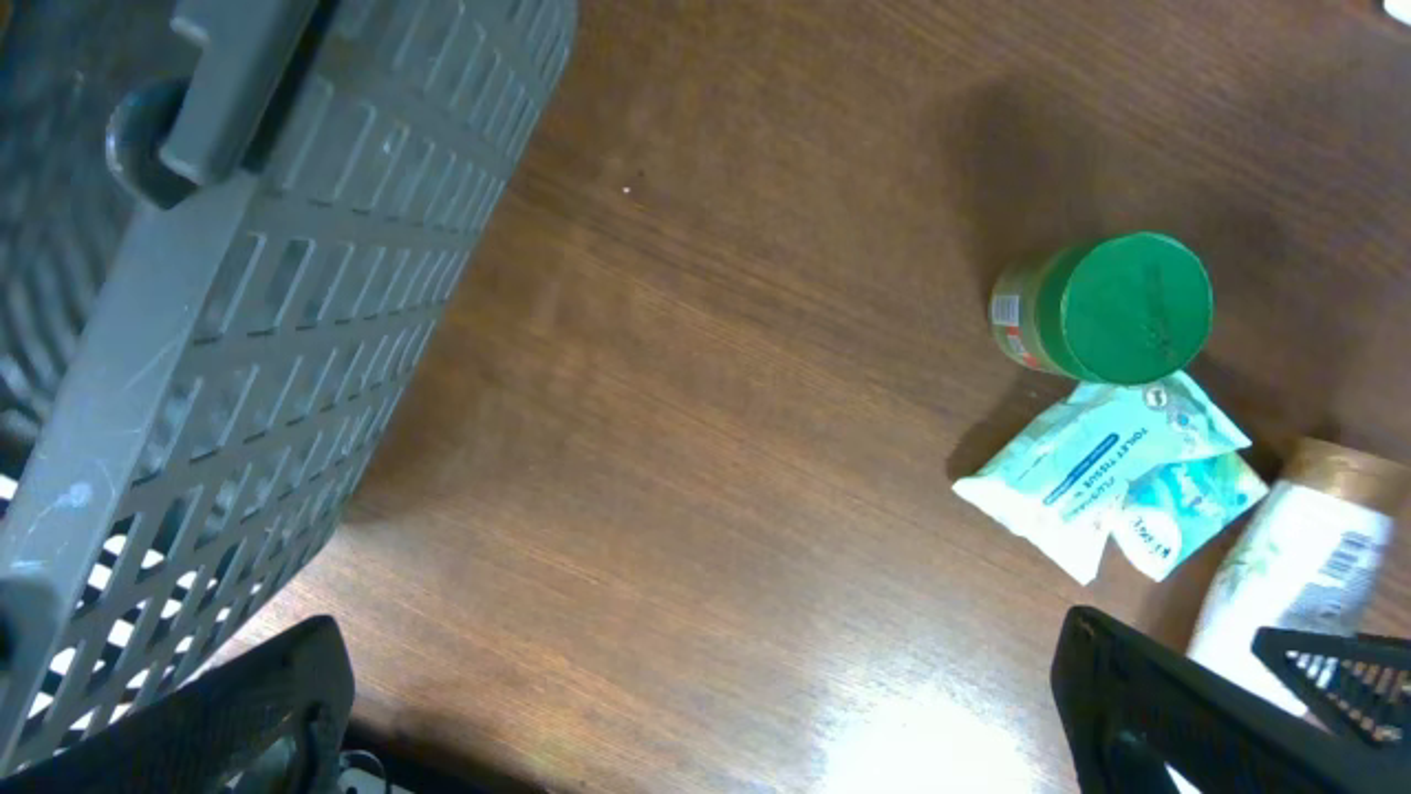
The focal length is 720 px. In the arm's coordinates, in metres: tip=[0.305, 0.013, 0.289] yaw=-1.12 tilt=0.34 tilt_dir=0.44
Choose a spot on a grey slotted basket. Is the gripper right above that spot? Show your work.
Grey slotted basket: at (281, 283)
Going straight down, the gripper lands at: (705, 399)
Offset right in the picture ≈ -0.109 m
Offset up in the picture ≈ 0.053 m
Picture right, in the arm's axes = (cos(yaw), sin(yaw)) = (cos(-1.12), sin(-1.12)) = (0.436, -0.900)
Picture up, in the arm's axes = (-sin(yaw), cos(yaw)) = (0.900, 0.436)
Move = offset right · picture right + offset up · picture up = -0.109 · (0.436, -0.900) + 0.053 · (0.900, 0.436) = (0.000, 0.121) m
Target = tip + move = (0.305, 0.013) + (0.000, 0.121) = (0.305, 0.134) m
Length of the move = √(0.000² + 0.121²) = 0.121 m
Lined up (within 0.02 m)? 0.121 ≥ 0.02, so no
